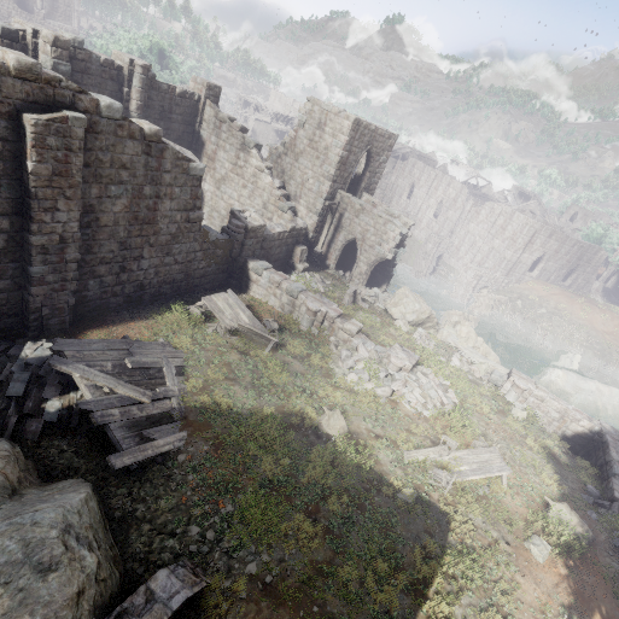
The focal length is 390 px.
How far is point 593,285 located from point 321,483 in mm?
59166

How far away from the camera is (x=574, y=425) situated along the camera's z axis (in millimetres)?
17939

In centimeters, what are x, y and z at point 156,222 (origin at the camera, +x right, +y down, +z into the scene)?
(-563, -317, 1505)

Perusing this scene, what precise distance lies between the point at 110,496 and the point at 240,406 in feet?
14.9

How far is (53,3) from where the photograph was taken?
247ft

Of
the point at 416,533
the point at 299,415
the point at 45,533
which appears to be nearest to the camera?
the point at 45,533

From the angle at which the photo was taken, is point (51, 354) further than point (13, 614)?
Yes

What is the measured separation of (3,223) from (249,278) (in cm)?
1049

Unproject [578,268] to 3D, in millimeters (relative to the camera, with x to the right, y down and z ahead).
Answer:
(35834, -5420, 49395)

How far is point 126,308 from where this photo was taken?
16.0 metres

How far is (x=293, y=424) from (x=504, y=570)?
7.23 metres

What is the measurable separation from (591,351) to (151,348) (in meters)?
41.5

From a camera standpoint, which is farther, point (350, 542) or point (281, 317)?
point (281, 317)

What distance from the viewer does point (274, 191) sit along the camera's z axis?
78.7 feet

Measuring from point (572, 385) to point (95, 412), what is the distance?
32057mm

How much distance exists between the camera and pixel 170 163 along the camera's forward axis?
46.8ft

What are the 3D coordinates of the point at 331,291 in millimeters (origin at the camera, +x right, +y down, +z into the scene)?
(1396, -1060, 23835)

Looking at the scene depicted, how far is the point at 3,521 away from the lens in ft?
20.2

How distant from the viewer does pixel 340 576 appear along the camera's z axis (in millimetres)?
8224

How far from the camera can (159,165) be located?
45.8ft

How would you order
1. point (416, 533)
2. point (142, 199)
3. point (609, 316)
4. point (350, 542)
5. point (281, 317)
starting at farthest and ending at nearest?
point (609, 316) → point (281, 317) → point (142, 199) → point (416, 533) → point (350, 542)

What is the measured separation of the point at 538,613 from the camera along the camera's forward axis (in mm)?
8711
